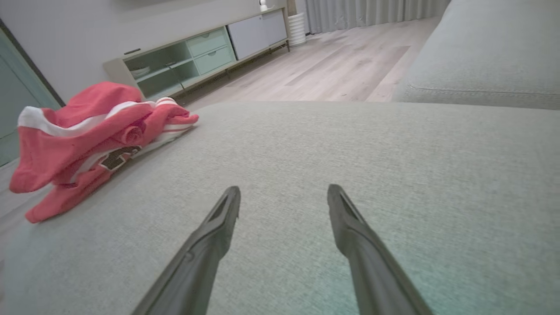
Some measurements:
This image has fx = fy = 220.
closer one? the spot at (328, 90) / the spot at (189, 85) the spot at (328, 90)
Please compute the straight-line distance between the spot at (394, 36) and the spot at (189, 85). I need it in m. about 2.07 m
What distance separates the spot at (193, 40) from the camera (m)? about 1.81 m
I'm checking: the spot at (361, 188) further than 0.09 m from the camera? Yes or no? yes
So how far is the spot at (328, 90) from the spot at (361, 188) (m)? about 1.39 m
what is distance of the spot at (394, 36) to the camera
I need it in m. about 2.14 m
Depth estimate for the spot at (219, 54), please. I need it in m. about 2.02 m
